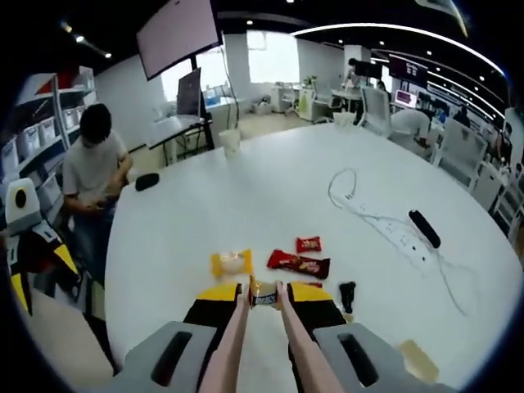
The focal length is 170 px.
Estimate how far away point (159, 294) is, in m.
0.23
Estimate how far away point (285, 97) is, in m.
3.94
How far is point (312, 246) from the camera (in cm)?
27.7
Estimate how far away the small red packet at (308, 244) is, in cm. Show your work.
Actual size ≈ 4.4 cm
Opposite edges: (295, 245), (321, 244)
Apparent size = √((321 − 295)² + (245 − 244)²) = 26 px
Distance = focal length × actual size ÷ apparent size = 170 × 4.4 ÷ 26 = 28.8 cm
